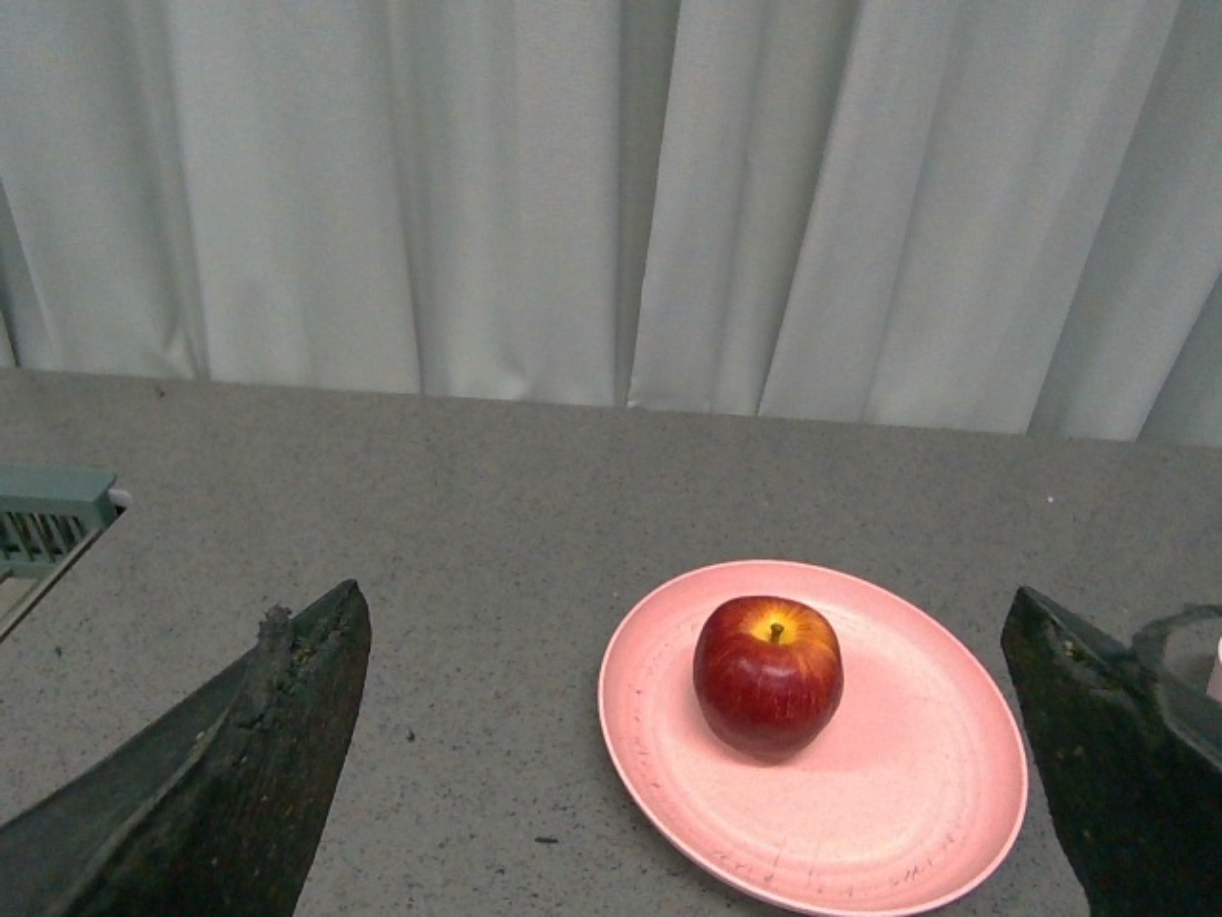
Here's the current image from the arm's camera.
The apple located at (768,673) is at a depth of 37.2 centimetres.
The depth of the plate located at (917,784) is 39.8 centimetres.
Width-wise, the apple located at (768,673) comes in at 7.5 centimetres.
